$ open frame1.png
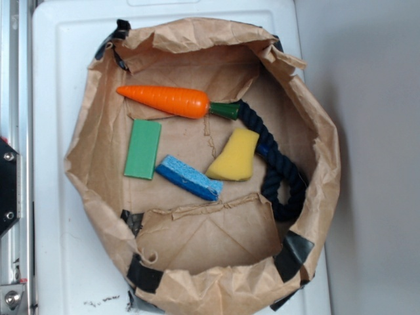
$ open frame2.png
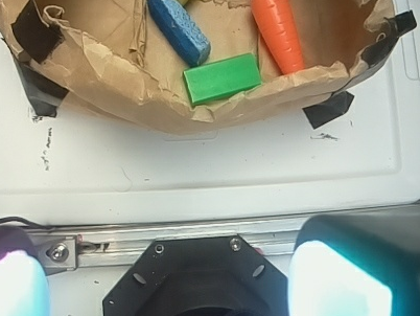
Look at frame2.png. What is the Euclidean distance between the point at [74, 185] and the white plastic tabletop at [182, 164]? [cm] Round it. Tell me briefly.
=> roughly 9 cm
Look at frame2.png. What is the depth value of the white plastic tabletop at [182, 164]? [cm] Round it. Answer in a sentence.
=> That's 29 cm.
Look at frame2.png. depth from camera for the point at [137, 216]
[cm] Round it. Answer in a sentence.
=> It's 29 cm away.
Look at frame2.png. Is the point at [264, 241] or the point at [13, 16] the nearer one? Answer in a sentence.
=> I'd say the point at [13, 16].
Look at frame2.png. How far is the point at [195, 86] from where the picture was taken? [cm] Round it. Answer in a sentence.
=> That's 28 cm.
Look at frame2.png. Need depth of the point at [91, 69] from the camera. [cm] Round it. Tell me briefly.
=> Maybe 17 cm.
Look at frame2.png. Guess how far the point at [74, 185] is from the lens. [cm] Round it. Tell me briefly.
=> Close to 28 cm.
